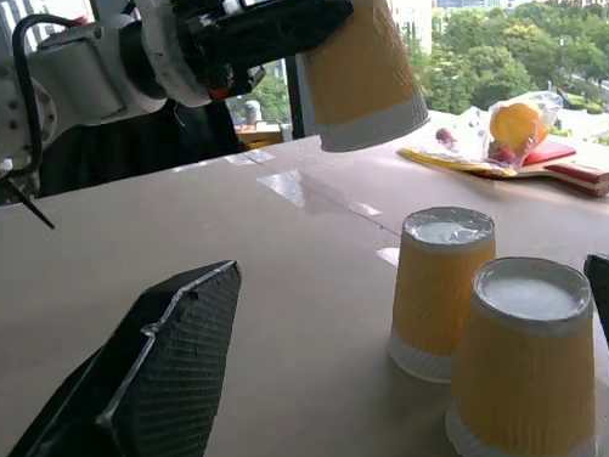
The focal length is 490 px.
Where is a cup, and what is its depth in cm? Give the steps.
Position in the image: (447, 242)
Endpoints: (432, 380), (452, 207)
Size in pixels = sqrt((452 - 432)**2 + (380 - 207)**2) = 174 px
Actual size ~ 10.3 cm
Distance = focal length * actual size / size in pixels = 490 * 10.3 / 174 = 29.0 cm
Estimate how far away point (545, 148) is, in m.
0.650
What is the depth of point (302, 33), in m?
0.271
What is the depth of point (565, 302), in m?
0.207
